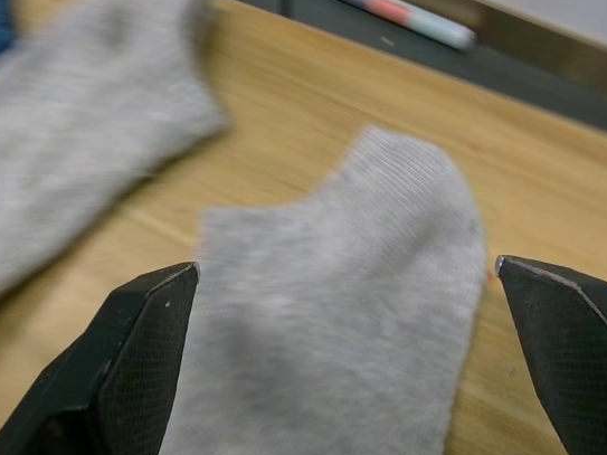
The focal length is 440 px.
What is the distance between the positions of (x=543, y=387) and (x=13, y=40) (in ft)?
0.85

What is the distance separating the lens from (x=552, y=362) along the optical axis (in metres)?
0.08

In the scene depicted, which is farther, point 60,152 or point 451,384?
point 60,152

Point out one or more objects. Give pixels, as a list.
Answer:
- grey sock (331, 328)

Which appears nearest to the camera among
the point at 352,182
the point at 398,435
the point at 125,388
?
the point at 125,388

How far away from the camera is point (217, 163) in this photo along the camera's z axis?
18.4 cm

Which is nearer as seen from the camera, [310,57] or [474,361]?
[474,361]

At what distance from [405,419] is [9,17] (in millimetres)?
260

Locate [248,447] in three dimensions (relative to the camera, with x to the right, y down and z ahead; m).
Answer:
(-0.017, 0.066, 0.130)

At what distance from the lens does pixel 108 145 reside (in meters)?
0.18

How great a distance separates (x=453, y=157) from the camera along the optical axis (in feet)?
0.59

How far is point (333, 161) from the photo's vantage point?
0.599 ft

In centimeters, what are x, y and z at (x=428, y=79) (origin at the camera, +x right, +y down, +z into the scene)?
(5.8, -6.8, 20.0)

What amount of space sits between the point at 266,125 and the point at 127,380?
0.14 metres

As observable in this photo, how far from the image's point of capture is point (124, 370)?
0.06 m

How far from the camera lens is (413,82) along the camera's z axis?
0.20 m

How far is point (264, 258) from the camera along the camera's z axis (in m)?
0.16
